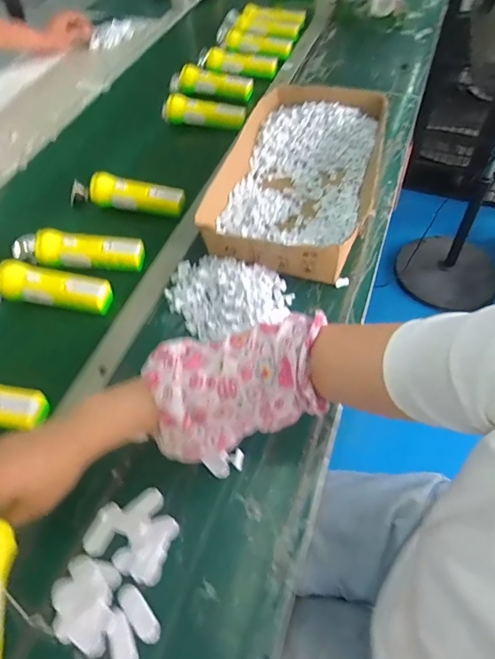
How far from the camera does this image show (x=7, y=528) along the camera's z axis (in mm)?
340

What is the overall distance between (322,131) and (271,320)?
436 mm

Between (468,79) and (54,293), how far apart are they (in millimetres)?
1531

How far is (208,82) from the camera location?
96.6 cm

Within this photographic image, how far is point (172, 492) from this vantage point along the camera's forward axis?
1.552ft

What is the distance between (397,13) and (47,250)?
1.06 metres

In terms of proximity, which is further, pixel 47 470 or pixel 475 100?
pixel 475 100

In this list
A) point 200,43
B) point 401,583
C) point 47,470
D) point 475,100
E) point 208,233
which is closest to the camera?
point 47,470

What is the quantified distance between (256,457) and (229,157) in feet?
1.68

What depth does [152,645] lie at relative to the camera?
0.40 metres

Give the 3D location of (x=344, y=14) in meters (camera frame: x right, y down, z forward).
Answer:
(0.278, -0.907, 1.211)

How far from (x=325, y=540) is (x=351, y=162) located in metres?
0.63

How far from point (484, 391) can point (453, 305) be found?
1.31m

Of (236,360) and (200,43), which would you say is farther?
(200,43)

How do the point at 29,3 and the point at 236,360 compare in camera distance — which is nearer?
the point at 236,360

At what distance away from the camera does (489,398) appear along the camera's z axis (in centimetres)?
28.5

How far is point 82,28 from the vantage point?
1138mm

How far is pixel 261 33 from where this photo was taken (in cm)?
109.4

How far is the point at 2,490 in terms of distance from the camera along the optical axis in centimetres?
35.4

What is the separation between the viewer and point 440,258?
1.52m

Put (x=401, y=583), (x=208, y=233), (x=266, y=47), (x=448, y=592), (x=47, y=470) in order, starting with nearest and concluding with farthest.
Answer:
(x=448, y=592) < (x=47, y=470) < (x=401, y=583) < (x=208, y=233) < (x=266, y=47)

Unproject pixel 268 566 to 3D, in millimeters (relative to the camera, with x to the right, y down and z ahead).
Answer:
(22, 242, 430)

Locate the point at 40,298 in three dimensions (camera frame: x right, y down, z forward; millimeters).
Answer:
(-308, -47, 628)
